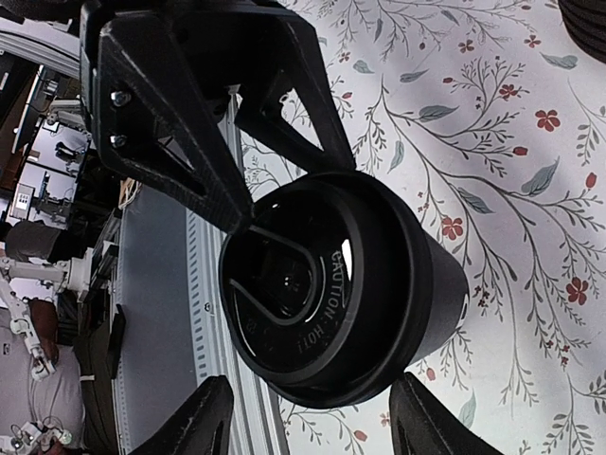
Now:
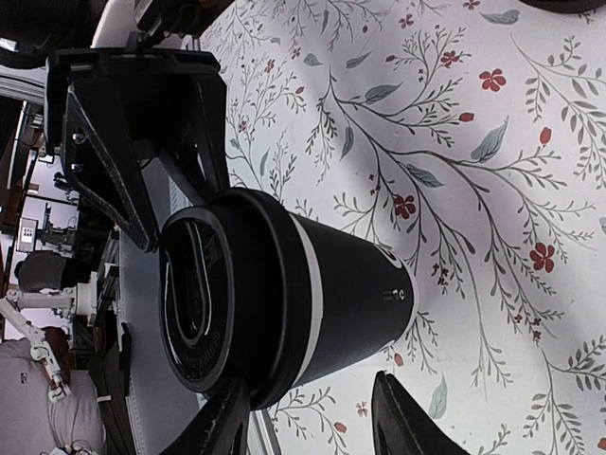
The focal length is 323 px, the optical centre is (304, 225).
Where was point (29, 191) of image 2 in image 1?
[30, 157]
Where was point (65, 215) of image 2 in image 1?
[63, 186]
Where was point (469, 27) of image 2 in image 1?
[528, 64]
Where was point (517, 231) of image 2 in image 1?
[557, 265]
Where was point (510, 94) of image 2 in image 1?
[563, 136]
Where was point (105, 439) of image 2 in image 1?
[84, 419]
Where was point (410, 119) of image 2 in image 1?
[464, 144]
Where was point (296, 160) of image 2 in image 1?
hidden
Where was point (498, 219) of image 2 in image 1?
[541, 251]
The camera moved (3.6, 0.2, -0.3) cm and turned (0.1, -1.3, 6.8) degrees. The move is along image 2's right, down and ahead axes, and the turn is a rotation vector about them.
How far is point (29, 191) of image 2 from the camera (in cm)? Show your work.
In image 1: (30, 157)
Lens distortion: too large to triangulate
Estimated depth ~ 284.5 cm
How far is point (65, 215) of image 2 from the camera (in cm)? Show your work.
In image 1: (63, 186)
Lens distortion: too large to triangulate
Estimated depth ~ 304.9 cm
